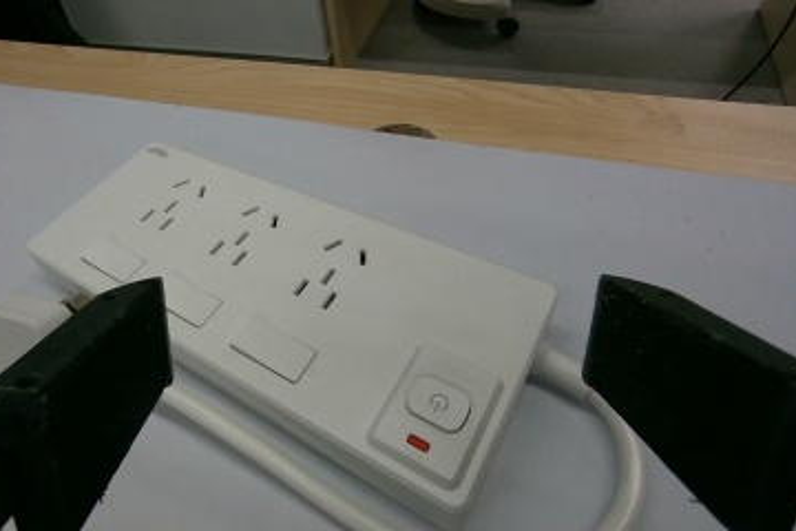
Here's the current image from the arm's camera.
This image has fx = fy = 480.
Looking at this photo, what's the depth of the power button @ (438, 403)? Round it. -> Its depth is about 14 centimetres.
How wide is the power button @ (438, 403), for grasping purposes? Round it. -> I'd put it at 2 centimetres.
